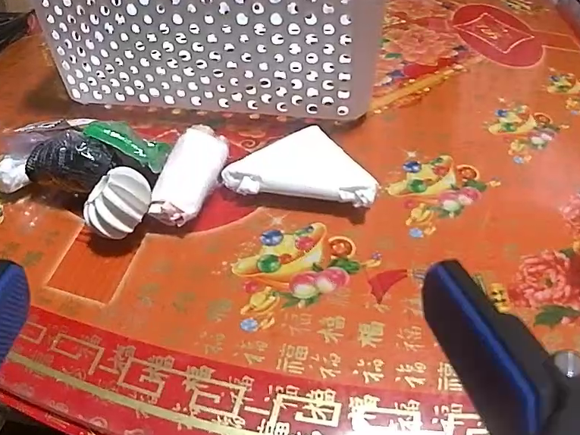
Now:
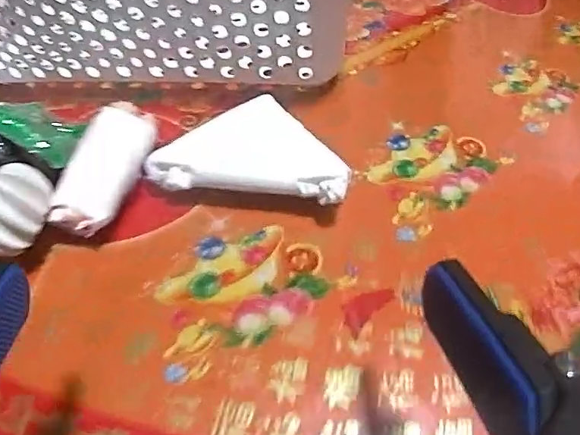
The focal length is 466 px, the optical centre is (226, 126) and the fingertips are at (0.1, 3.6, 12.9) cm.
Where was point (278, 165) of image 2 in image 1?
[324, 178]
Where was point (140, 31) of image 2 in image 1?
[214, 70]
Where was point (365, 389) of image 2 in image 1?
[386, 337]
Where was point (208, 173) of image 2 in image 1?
[272, 182]
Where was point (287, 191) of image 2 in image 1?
[330, 197]
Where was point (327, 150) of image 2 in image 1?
[361, 168]
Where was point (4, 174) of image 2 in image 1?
[117, 175]
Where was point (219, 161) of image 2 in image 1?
[279, 174]
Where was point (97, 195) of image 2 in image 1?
[187, 194]
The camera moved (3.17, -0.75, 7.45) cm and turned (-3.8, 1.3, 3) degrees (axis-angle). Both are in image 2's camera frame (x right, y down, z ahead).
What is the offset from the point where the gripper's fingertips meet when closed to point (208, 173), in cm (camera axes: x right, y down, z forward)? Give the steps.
Same point in image 1: (272, 182)
Lens distortion: small
Corrected for the turn = (272, 182) rotated by (3.8, -1.3, -3) degrees = (263, 149)
Shift in x = 263 − 208 = 55 px
Pixels from centre = 263 − 226 = 37 px
Depth = (focal length × move right − pixels from centre × move ahead) ÷ shift = (466 × 3.17 − 37 × 7.45) ÷ 55 = (1477.22 − 275.65) ÷ 55 = 1201.57 ÷ 55 = 21.8 cm
Right of the camera = (x − centre x) × depth ÷ focal length = (208 − 226) × 21.8 ÷ 466 = -0.8 cm
Down from the camera = (y − centre y) × depth ÷ focal length = (173 − 126) × 21.8 ÷ 466 = 2.2 cm
From the fingertips = (right, down, depth) − fingertips = (-0.8, 2.2, 21.8) − (0.1, 3.6, 12.9) = (-0.9, -1.4, 8.9) cm
Would closing now pinch that exact spot? no
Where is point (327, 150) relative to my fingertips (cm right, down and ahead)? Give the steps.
Same point in image 1: (361, 168)
Lens distortion: too large to triangulate
Depth ≈ 21.1 cm
Right of the camera = (x − centre x) × depth ÷ focal length = (327 − 226) × 21.1 ÷ 466 = 4.6 cm
Down from the camera = (y − centre y) × depth ÷ focal length = (150 − 126) × 21.1 ÷ 466 = 1.1 cm
From the fingertips = (right, down, depth) − fingertips = (4.6, 1.1, 21.1) − (0.1, 3.6, 12.9) = (4.5, -2.5, 8.2) cm
Would closing now pinch that exact spot? no
